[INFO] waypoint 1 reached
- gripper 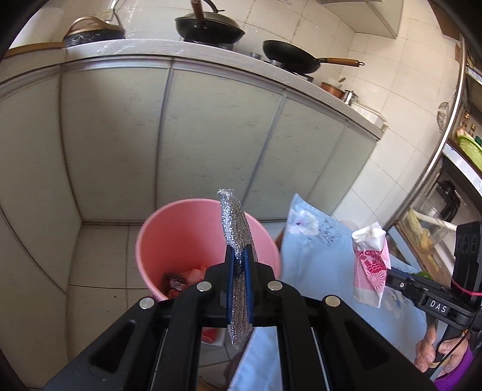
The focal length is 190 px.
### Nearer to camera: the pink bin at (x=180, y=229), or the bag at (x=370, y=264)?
The bag.

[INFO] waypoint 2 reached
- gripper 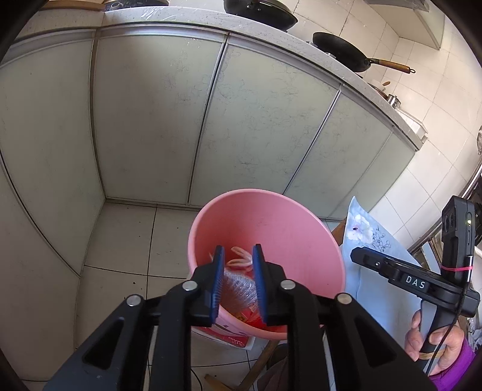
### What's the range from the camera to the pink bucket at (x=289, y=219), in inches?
About 12.4 inches.

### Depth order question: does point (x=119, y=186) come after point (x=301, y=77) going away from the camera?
Yes.

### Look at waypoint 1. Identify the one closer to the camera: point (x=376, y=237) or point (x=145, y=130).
Point (x=376, y=237).

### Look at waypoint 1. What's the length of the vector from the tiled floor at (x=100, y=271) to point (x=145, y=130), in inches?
About 22.3 inches.

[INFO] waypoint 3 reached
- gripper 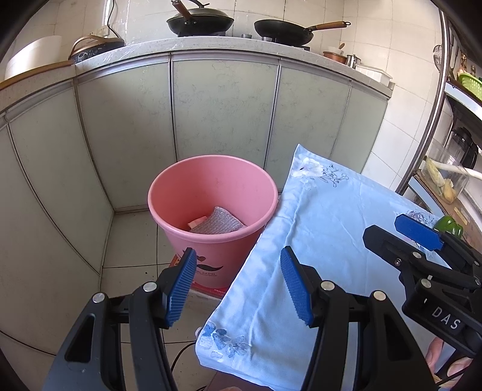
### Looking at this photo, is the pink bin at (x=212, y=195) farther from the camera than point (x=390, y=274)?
Yes.

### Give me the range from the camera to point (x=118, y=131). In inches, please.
About 21.9 inches.

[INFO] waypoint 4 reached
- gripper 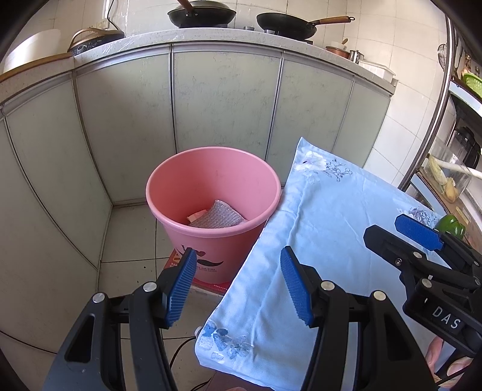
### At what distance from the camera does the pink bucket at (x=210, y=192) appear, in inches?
About 17.3 inches.

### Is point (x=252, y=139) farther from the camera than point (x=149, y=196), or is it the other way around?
Point (x=252, y=139).

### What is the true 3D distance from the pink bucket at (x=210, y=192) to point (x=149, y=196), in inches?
About 7.8 inches.

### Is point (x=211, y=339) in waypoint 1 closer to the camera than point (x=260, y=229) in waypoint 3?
No.

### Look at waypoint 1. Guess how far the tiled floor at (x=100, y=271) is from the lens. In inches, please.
About 21.6 inches.

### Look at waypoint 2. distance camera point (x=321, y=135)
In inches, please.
About 23.6 inches.

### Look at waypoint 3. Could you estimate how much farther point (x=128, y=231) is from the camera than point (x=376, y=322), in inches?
About 28.5 inches.

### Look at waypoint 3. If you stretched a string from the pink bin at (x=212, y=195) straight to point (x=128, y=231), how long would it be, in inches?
About 23.0 inches.

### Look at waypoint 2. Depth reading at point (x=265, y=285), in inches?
About 3.2 inches.

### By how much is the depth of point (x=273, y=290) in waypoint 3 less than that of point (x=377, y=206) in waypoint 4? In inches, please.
4.5 inches.

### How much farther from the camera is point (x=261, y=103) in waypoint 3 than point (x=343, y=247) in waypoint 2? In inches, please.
14.1 inches.

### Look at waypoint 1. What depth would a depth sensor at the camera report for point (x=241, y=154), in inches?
About 27.1 inches.

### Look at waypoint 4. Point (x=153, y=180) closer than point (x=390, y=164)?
Yes.

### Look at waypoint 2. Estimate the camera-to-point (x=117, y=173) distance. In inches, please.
About 23.0 inches.

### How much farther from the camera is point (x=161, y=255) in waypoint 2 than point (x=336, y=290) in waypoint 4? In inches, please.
22.2 inches.

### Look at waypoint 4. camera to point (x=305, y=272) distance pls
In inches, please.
About 3.5 inches.

